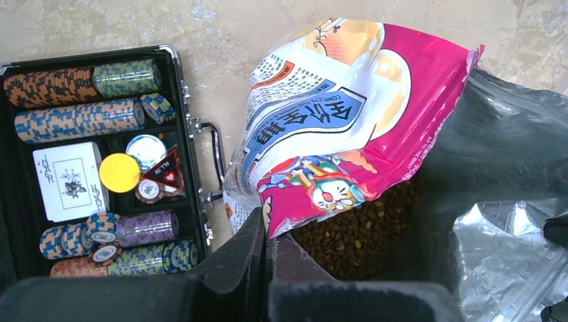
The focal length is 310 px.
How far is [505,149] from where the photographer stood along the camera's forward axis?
0.219 metres

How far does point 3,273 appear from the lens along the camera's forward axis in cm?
35.9

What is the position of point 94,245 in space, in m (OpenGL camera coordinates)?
(-0.242, -0.107, -0.391)

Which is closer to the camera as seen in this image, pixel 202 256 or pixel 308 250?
pixel 308 250

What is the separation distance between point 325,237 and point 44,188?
13.68 inches

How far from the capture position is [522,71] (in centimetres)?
45.9

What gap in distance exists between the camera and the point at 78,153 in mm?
382

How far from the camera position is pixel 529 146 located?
203 millimetres

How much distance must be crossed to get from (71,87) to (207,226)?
0.753ft

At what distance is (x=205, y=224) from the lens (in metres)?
0.396

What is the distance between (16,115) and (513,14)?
677 mm

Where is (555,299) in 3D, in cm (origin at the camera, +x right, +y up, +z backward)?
(15.0, -7.6, -16.8)

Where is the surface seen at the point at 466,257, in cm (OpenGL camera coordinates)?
(12.0, -6.3, -20.1)

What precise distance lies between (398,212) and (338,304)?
12.45 inches

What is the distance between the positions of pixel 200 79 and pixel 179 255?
0.759 feet

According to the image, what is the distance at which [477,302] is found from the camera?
0.183 metres

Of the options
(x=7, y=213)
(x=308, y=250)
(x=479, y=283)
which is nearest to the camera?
(x=479, y=283)

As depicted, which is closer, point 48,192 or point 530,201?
point 530,201

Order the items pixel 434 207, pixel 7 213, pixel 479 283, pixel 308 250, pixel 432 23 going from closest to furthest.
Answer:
1. pixel 479 283
2. pixel 434 207
3. pixel 308 250
4. pixel 7 213
5. pixel 432 23

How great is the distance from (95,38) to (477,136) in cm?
44.9

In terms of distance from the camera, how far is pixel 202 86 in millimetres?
418

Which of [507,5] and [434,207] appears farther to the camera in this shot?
[507,5]

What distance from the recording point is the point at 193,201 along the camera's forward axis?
1.269ft
